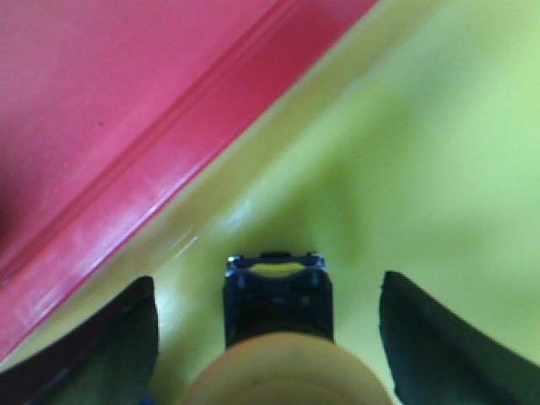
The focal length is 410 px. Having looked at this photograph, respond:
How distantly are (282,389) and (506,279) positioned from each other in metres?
0.110

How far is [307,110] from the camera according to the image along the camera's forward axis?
0.136 m

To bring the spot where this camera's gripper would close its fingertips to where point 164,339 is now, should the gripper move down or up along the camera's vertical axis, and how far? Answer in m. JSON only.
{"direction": "down", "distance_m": 0.019}

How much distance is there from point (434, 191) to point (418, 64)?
42 millimetres

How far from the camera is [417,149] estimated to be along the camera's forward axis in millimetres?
139

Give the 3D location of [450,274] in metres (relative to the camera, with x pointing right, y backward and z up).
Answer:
(0.063, -0.143, -0.028)

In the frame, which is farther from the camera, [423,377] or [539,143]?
[539,143]

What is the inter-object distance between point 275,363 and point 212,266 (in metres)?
0.076

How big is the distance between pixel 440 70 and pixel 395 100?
0.057 feet

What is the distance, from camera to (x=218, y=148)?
110mm

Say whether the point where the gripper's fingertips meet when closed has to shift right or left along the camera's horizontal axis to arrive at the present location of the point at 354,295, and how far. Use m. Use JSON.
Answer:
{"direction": "right", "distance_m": 0.027}

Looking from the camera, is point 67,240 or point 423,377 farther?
point 67,240

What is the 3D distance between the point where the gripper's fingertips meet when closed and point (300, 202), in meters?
0.038

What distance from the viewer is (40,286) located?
0.112 metres

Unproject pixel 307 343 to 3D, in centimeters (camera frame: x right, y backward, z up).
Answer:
(0.7, -7.2, -2.6)

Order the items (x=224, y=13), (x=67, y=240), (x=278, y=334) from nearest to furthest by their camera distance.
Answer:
(x=278, y=334), (x=67, y=240), (x=224, y=13)

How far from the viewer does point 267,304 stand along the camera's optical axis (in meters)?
0.104

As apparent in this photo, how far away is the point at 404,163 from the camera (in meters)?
0.140

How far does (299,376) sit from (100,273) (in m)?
0.074

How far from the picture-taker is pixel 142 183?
0.362 ft

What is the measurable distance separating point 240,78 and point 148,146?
0.030 metres

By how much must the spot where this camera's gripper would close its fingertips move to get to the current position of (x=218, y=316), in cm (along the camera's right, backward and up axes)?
(-2.0, -2.7, -1.1)

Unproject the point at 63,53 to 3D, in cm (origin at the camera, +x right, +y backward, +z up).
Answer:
(-6.6, -13.7, 4.5)

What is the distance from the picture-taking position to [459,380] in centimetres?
7.4

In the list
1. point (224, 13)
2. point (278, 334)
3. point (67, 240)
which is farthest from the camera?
point (224, 13)

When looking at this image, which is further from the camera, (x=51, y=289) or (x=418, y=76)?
(x=418, y=76)

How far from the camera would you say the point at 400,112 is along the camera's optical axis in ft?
0.453
